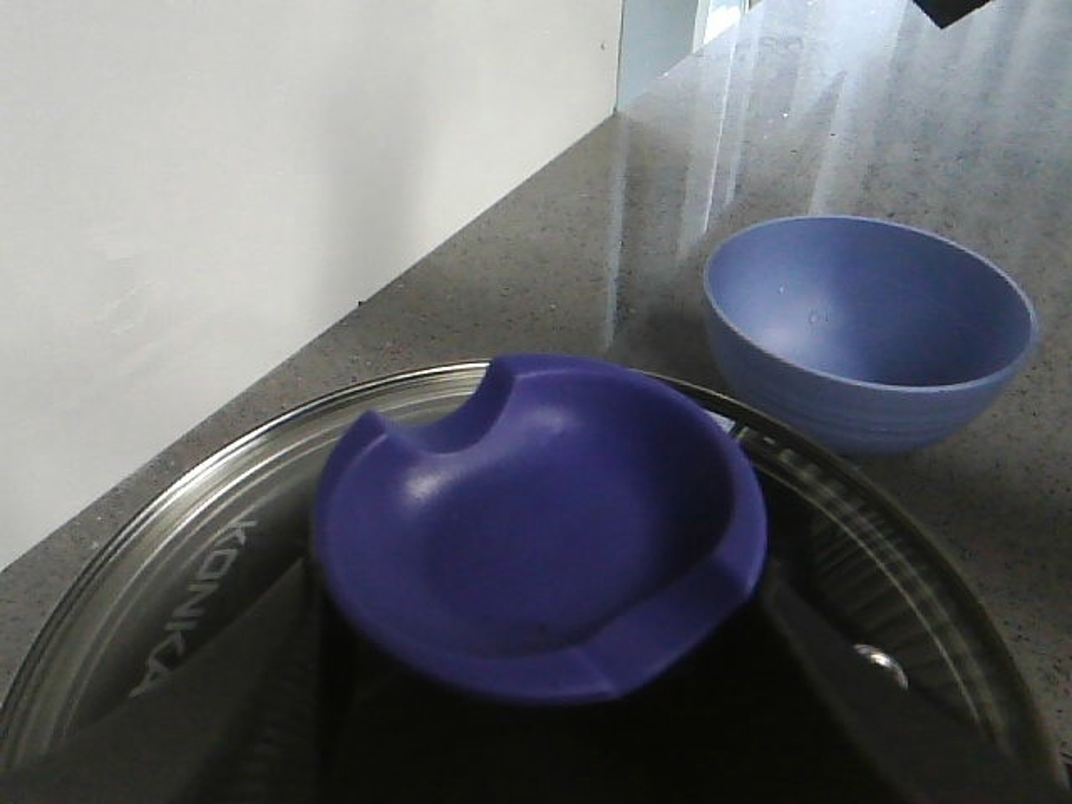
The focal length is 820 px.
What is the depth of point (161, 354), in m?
0.378
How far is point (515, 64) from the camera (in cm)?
56.4
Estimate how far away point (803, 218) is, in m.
0.444
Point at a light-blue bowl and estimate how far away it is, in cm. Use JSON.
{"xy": [865, 330], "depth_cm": 46.4}
